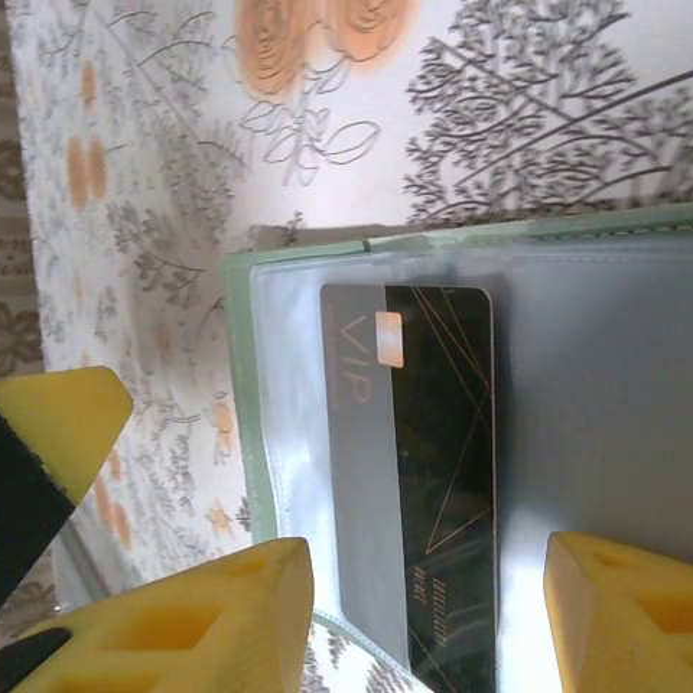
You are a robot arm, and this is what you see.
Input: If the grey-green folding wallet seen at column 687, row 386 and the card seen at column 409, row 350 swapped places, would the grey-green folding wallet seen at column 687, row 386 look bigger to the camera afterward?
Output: no
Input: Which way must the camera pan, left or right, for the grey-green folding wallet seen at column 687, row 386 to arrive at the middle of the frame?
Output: right
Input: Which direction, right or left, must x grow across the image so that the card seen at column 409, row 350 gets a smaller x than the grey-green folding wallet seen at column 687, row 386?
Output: right
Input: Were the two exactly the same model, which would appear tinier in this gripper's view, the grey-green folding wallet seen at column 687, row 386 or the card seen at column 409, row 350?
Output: the card
